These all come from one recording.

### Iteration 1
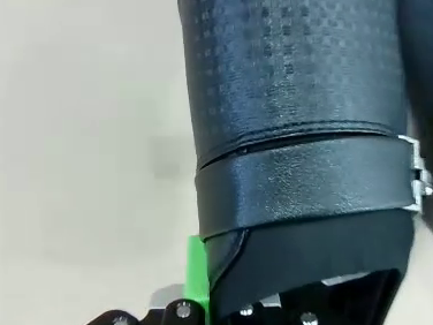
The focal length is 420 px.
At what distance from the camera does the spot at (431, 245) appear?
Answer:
Around 0.323 metres.

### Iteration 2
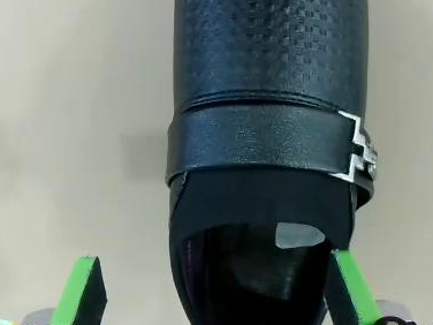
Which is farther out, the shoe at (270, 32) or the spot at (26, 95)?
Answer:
Looks like the spot at (26, 95).
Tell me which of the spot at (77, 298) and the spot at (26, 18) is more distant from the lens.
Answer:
Probably the spot at (26, 18).
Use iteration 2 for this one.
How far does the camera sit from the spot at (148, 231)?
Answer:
Approximately 0.259 metres.
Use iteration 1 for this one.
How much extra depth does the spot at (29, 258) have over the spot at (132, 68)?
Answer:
Looks like 0.043 metres.

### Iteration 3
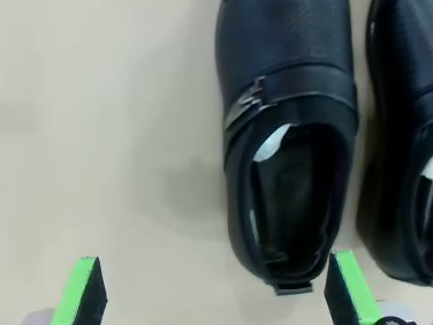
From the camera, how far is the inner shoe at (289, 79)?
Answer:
0.231 metres.
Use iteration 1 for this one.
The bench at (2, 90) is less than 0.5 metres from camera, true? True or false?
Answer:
True
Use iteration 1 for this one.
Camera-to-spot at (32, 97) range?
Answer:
0.261 metres or so.
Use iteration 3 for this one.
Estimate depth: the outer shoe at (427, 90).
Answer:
About 0.250 metres.
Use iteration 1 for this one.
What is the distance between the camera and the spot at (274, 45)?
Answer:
Somewhere near 0.109 metres.
